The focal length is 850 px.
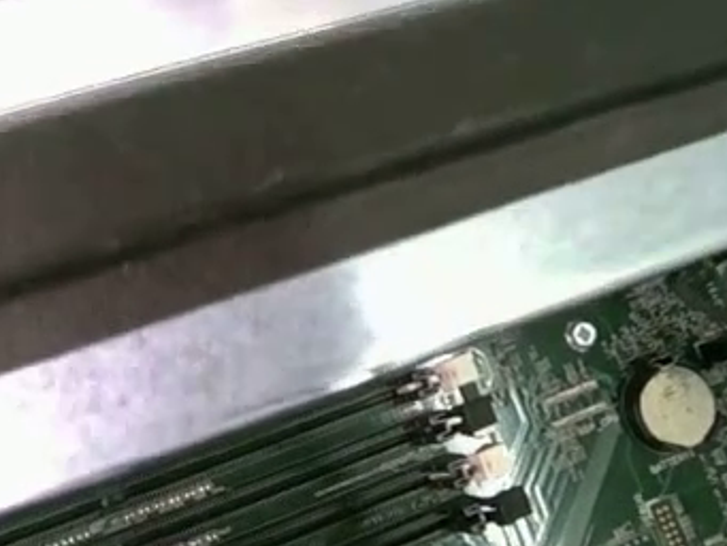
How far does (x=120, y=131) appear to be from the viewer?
1.67 inches

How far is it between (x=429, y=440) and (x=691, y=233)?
0.484ft

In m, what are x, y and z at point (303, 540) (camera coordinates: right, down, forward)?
(-0.013, 0.059, 0.185)

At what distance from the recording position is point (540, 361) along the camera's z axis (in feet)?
0.687

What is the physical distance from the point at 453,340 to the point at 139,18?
0.204 metres

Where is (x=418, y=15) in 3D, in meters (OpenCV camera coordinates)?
(0.003, -0.014, 0.048)

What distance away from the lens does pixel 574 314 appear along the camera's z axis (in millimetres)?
214

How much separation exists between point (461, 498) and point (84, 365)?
0.537ft

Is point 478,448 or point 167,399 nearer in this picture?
point 167,399

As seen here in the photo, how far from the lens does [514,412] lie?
8.07 inches

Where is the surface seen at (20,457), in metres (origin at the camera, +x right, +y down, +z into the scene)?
(-0.017, 0.009, 0.040)

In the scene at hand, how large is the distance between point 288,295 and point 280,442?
14.9cm

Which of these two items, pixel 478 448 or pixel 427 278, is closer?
pixel 427 278

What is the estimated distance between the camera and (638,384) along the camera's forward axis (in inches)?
8.27

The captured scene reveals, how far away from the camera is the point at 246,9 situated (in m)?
0.234

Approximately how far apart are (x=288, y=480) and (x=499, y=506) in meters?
0.046

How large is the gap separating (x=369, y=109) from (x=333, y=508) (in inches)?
6.07

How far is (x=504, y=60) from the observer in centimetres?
4.9

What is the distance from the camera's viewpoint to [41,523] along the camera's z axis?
173mm

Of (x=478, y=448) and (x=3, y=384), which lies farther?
(x=478, y=448)

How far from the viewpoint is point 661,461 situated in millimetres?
212
